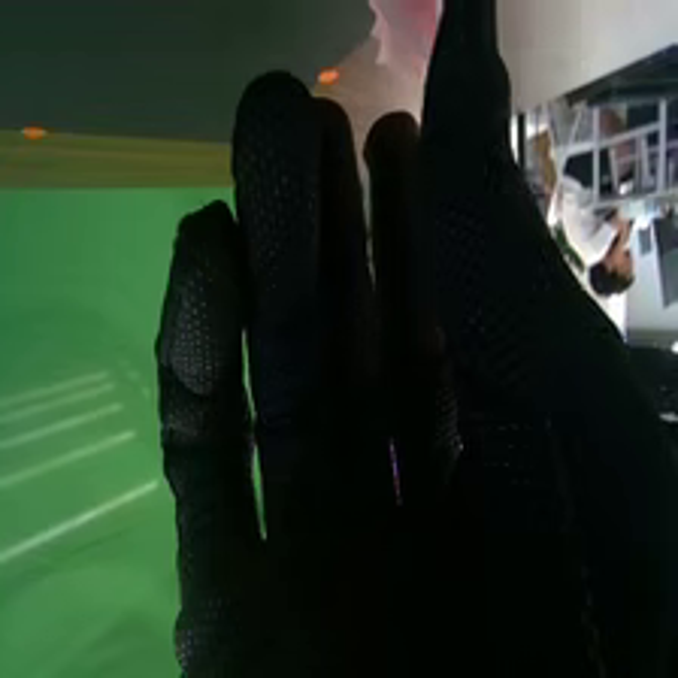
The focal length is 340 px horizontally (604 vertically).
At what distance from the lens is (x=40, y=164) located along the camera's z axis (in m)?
0.260

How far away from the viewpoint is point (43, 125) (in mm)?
222

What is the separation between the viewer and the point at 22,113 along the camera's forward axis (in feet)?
0.680

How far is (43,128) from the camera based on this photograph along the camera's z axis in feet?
0.735

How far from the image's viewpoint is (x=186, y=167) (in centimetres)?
32.4
